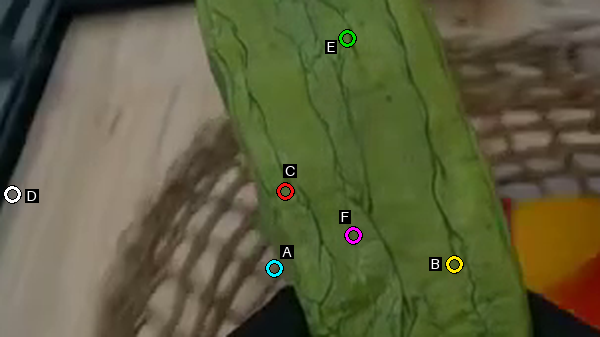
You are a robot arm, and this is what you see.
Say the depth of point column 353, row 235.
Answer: 0.090 metres
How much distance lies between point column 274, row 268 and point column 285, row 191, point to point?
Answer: 0.267 metres
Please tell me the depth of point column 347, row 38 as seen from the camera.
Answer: 0.097 metres
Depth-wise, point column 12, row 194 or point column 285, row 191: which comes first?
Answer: Point column 285, row 191
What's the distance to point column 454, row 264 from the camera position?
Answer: 0.087 metres
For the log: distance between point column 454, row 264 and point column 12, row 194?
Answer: 0.515 metres
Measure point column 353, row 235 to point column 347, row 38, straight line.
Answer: 0.030 metres
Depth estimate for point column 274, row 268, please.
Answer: 0.356 metres
